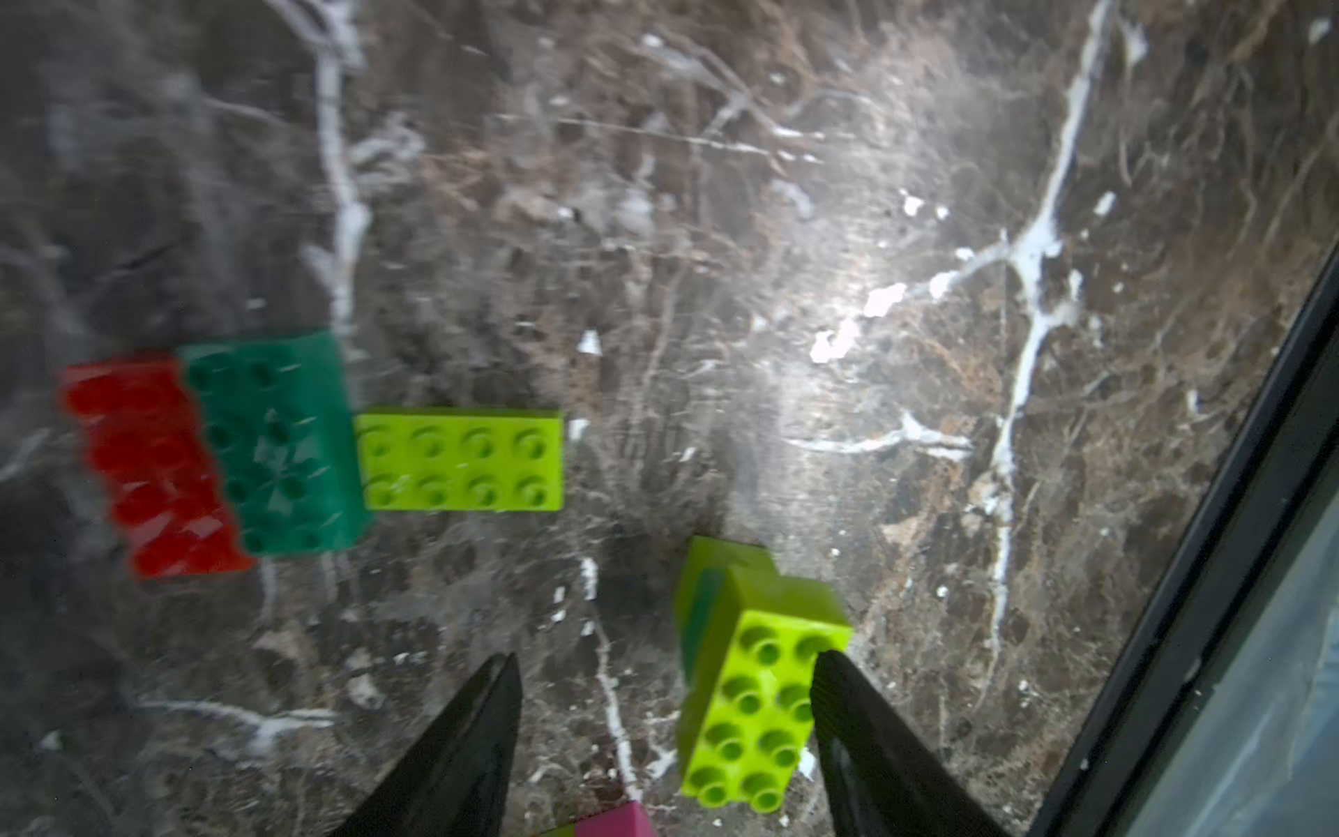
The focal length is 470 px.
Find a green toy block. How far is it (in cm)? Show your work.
Pixel: (462, 460)
Opposite edges: (360, 459), (561, 459)
Span in the image = 561 - 360 = 201 px
Real span ≈ 6.3 cm
Depth = focal length * real span / span in the image = 470 * 6.3 / 201 = 14.7 cm
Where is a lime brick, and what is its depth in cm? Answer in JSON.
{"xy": [746, 722], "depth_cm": 13.2}
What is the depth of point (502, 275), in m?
0.148
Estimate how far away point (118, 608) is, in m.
0.172
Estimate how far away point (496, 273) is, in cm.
14.8
